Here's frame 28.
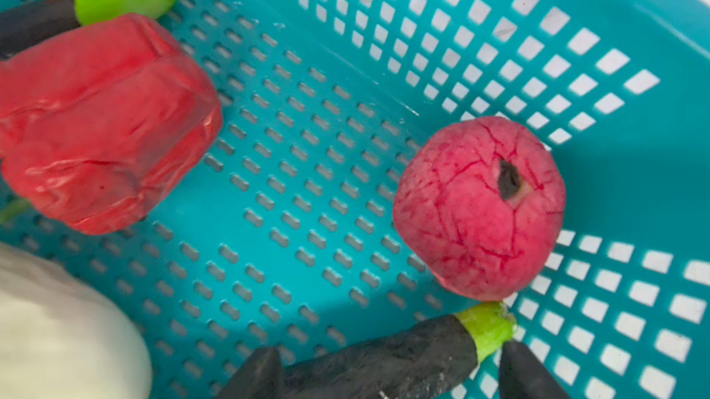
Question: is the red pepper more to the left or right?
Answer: left

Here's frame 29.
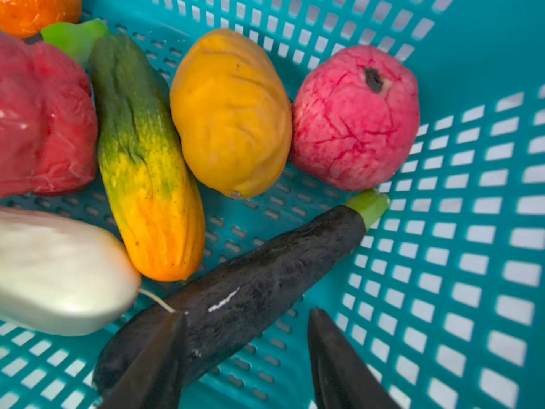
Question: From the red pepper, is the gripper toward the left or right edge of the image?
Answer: right

